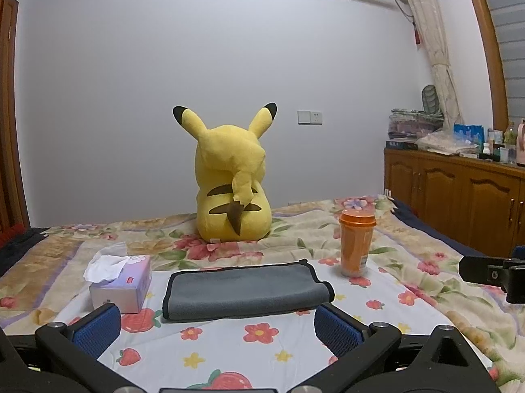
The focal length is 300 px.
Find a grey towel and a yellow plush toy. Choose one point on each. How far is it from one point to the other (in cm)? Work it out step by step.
Grey towel: at (267, 289), depth ~ 55.7 cm
Yellow plush toy: at (233, 210), depth ~ 86.3 cm
Gap across the image ~ 18.0 cm
Depth gap = 86.3 - 55.7 = 30.6 cm
Straight-line distance = sqrt(gap across the image**2 + depth gap**2) = sqrt(18.0**2 + 30.6**2) = 35.5 cm
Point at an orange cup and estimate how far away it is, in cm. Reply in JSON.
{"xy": [357, 223], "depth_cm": 57.1}
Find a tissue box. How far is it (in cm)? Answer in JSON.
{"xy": [126, 291], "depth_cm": 50.9}
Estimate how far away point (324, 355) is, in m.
0.39
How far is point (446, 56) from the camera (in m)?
1.29
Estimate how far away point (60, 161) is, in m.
1.76
